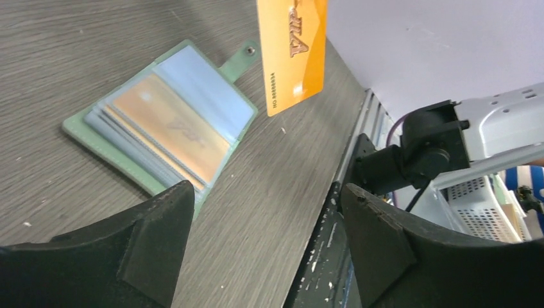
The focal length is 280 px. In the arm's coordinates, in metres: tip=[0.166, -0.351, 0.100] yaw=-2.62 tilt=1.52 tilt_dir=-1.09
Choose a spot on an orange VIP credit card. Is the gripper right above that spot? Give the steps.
Orange VIP credit card: pixel (291, 18)
Going straight down, the gripper lands at: (188, 233)
Offset right in the image ~ -0.022 m, after correcting for the viewing angle (in raw pixels, the point is right of the landing spot)
Offset up in the image ~ 0.086 m
Image right, in the arm's axes = (cos(yaw), sin(yaw)) = (cos(-2.62), sin(-2.62)) = (-0.867, -0.498)
Image up, in the arm's axes = (-sin(yaw), cos(yaw)) = (0.498, -0.867)
Move = offset right * image right + offset up * image up = -0.022 * (-0.867, -0.498) + 0.086 * (0.498, -0.867) = (0.062, -0.064) m
Target = tip + move = (0.166, -0.351) + (0.062, -0.064) = (0.228, -0.415) m
Distance to move = sqrt(0.062**2 + (-0.064)**2) = 0.089 m
Lined up (within 0.02 m)? 0.089 >= 0.02, so no
